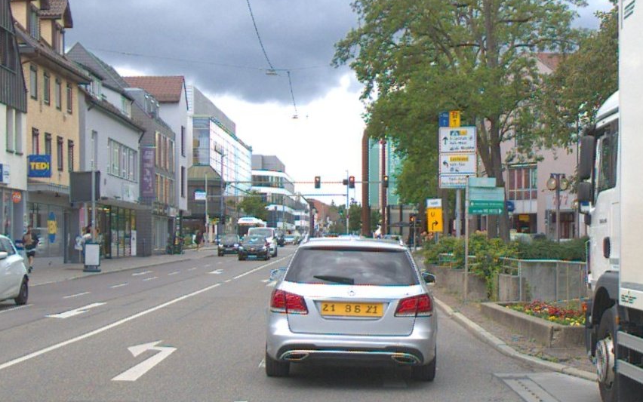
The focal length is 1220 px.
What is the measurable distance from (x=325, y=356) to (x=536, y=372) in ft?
11.2

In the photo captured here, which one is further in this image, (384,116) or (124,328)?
(384,116)

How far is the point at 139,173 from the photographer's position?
7971 centimetres

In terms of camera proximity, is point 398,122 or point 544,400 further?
point 398,122

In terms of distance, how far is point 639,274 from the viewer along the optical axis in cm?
936

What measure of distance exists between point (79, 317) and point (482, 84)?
36.1m

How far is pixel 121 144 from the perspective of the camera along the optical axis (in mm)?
73186

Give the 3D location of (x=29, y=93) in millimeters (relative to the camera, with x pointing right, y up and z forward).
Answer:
(-12356, 4338, 52428)

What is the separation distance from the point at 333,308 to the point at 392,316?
22.7 inches

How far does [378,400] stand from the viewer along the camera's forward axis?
11417 millimetres

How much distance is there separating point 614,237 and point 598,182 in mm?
1132

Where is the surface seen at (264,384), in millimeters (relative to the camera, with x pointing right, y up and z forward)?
(-575, -1773, 12367)

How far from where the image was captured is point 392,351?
466 inches

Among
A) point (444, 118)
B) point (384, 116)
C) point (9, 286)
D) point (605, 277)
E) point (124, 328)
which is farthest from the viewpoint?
point (384, 116)

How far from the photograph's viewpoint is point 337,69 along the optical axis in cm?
5501

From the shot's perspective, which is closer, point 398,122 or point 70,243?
point 398,122

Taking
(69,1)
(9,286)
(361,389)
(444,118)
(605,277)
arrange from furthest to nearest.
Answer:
(69,1) > (444,118) > (9,286) > (361,389) > (605,277)

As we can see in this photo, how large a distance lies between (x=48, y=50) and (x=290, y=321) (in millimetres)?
47095

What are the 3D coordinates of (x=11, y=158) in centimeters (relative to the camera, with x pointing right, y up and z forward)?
(-1225, 159, 4891)

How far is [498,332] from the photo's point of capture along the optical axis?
62.4ft

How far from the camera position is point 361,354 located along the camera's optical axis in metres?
11.8

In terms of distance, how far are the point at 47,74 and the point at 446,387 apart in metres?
45.6

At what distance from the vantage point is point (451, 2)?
2417 inches
